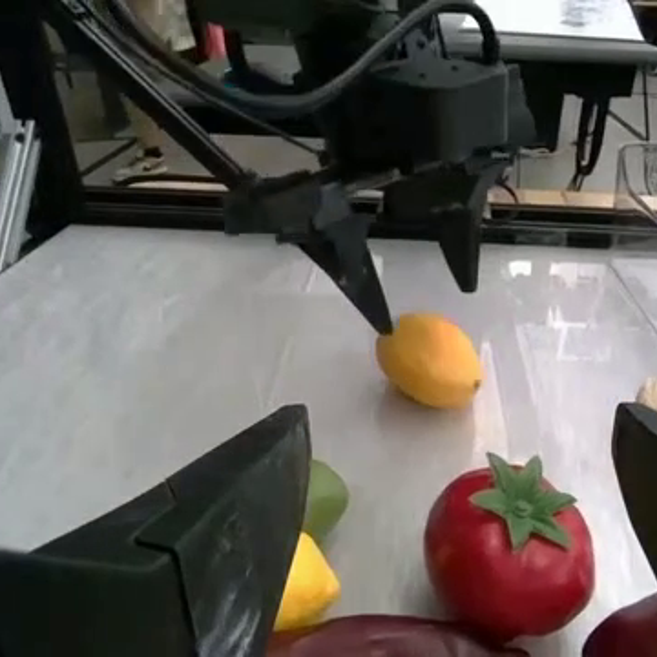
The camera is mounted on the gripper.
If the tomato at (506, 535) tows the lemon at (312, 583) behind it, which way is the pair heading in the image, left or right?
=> right
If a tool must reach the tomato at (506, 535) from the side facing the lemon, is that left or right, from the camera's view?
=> left
